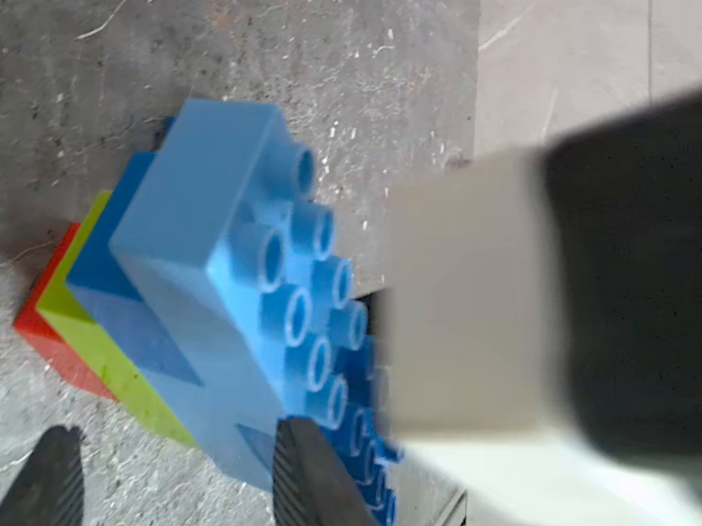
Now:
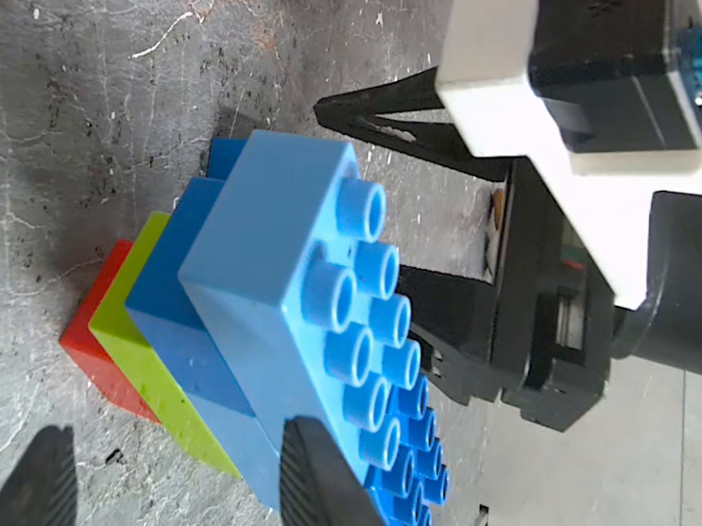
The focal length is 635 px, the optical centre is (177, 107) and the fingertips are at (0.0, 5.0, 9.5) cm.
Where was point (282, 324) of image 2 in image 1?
[211, 286]
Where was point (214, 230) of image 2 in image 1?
[146, 201]
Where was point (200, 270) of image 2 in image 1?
[132, 240]
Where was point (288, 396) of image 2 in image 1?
[230, 361]
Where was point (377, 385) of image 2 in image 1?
[316, 345]
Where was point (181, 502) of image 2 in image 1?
[150, 481]
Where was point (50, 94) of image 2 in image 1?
out of view
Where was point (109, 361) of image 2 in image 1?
[62, 342]
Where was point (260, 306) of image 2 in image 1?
[189, 271]
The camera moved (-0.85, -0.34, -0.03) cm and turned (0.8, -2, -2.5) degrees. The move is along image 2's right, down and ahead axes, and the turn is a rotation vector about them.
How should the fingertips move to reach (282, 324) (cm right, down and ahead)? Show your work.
Match in image 1: (211, 286)
Lens distortion: small
Without the rotation = (211, 286) rotated by (-0.8, 2, 2.5) degrees = (225, 298)
Parallax in x = 225 - 282 = -57 px
Pixels from centre = 225 - 177 = 48 px
Depth = (focal length * move right - pixels from centre * move ahead) / parallax = (635 * (-0.85) - 48 * (-0.03)) / (-57) = (-539.75 - (-1.44)) / (-57) = -538.31 / (-57) = 9.4 cm
Right of the camera ≈ 1.6 cm
Down from the camera ≈ 3.0 cm
From the fingertips = (right, down, depth) - fingertips = (1.6, 3.0, 9.4) - (0.0, 5.0, 9.5) = (1.6, -2.0, -0.1) cm
Between the fingers? no
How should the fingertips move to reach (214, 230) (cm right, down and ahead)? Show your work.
Match in image 1: (146, 201)
Lens distortion: small
Without the rotation = (146, 201) rotated by (-0.8, 2, 2.5) degrees = (164, 209)
Parallax in x = 164 - 214 = -50 px
Pixels from centre = 164 - 177 = -13 px
Depth = (focal length * move right - pixels from centre * move ahead) / parallax = (635 * (-0.85) - (-13) * (-0.03)) / (-50) = (-539.75 - 0.39) / (-50) = -540.14 / (-50) = 10.8 cm
Right of the camera = (x - centre x) * depth / focal length = (214 - 177) * 10.8 / 635 = 0.6 cm
Down from the camera = (y - centre y) * depth / focal length = (230 - 107) * 10.8 / 635 = 2.1 cm
From the fingertips = (right, down, depth) - fingertips = (0.6, 2.1, 10.8) - (0.0, 5.0, 9.5) = (0.6, -2.9, 1.3) cm
Between the fingers? no
